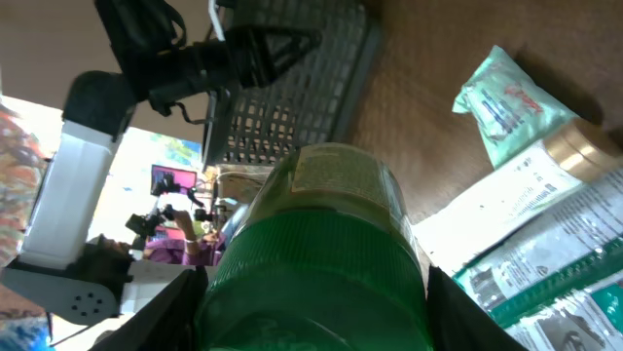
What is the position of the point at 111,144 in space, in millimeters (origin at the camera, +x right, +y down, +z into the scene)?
(-234, -35, 372)

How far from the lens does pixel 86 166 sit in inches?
14.57

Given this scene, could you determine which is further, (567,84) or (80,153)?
(80,153)

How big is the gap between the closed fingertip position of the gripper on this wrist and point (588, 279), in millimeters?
264

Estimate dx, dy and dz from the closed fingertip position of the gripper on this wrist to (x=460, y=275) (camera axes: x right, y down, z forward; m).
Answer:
(0.170, 0.078, 0.257)

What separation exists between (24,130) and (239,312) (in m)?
3.442

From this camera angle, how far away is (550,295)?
10.28 inches

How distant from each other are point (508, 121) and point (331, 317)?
0.310m

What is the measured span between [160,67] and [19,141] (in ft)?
10.354

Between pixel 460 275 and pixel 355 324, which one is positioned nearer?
pixel 355 324

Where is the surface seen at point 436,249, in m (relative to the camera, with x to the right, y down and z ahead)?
(0.152, 0.089, 0.374)

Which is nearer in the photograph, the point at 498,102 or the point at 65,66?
the point at 498,102

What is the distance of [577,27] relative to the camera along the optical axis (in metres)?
0.292

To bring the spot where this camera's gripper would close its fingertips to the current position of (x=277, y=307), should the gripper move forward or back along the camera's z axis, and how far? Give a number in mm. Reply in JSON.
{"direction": "back", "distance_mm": 19}

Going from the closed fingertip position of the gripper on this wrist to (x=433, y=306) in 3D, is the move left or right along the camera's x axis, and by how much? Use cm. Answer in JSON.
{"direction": "right", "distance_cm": 3.2}

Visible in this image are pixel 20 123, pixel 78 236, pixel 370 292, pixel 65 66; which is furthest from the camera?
pixel 20 123

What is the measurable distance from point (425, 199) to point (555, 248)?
0.181m

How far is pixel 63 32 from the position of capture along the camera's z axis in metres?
0.835

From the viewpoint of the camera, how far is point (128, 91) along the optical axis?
14.03 inches

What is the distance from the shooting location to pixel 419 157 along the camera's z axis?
464 millimetres

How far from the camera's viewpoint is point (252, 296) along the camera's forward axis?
0.251ft

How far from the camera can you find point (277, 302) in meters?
0.075

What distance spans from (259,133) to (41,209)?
0.354 m

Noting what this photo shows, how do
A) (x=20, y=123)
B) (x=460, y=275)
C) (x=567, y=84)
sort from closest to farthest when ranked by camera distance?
(x=567, y=84)
(x=460, y=275)
(x=20, y=123)

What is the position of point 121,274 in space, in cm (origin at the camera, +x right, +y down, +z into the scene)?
(-24.9, 13.3, 41.6)

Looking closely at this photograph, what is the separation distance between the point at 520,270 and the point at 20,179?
3591 millimetres

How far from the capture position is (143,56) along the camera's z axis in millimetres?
364
